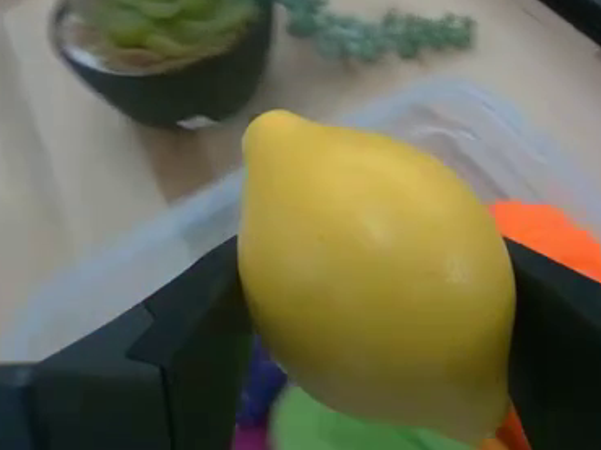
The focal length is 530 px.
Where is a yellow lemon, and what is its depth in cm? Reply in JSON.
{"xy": [372, 272], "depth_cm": 7.1}
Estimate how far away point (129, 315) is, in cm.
7.0
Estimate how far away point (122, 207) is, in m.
0.247
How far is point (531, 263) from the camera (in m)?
0.087
